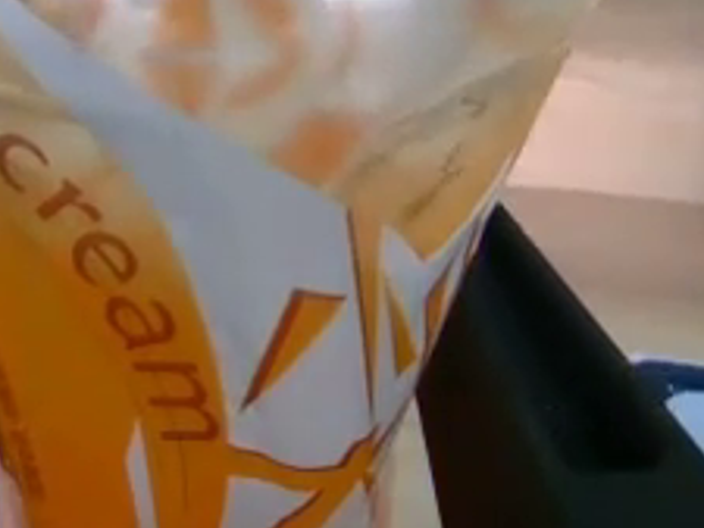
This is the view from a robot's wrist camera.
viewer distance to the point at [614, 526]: 8 cm
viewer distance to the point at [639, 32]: 63 cm
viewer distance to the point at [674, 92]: 65 cm
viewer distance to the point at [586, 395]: 9 cm
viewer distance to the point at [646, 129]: 67 cm
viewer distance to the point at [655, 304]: 56 cm
